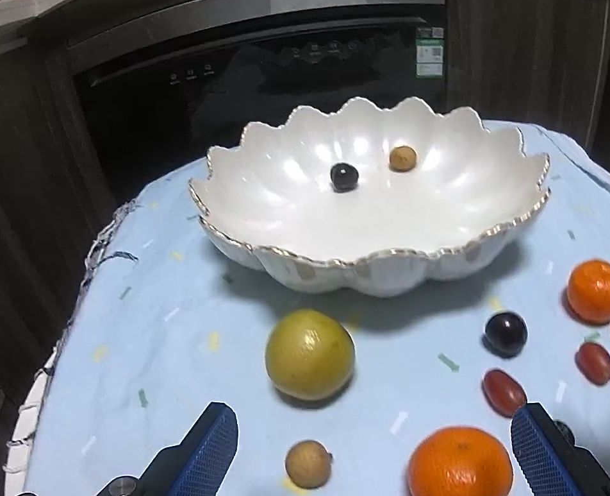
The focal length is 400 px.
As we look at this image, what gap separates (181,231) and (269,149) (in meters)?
0.117

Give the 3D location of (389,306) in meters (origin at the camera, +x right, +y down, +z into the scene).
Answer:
(0.056, 0.038, 0.252)

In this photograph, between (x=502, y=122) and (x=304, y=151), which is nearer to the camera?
(x=304, y=151)

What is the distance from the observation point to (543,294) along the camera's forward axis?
0.235m

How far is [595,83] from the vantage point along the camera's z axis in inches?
21.76

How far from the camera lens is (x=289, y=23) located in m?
0.529

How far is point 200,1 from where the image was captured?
0.495m

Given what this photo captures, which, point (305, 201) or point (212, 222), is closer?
point (212, 222)

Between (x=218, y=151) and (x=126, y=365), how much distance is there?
19.7 cm

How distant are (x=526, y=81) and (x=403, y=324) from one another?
0.577 m

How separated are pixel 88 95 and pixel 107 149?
4.20 inches

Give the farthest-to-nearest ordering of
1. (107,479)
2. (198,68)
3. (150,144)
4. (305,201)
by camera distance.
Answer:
(150,144)
(198,68)
(305,201)
(107,479)

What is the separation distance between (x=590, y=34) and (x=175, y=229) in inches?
29.05

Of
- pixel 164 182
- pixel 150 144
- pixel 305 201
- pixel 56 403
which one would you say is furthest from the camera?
pixel 150 144

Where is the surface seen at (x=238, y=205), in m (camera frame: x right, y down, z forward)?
(-0.058, -0.037, 0.338)

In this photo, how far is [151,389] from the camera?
0.228 m

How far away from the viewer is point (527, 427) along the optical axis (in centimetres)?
8.5

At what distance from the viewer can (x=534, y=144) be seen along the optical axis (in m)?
0.419

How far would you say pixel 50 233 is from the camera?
507 millimetres

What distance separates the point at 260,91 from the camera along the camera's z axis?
595 mm

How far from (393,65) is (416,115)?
22.9 cm

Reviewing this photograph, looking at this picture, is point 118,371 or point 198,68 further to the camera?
point 198,68

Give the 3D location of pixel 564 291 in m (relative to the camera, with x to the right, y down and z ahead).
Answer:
(0.183, 0.027, 0.234)
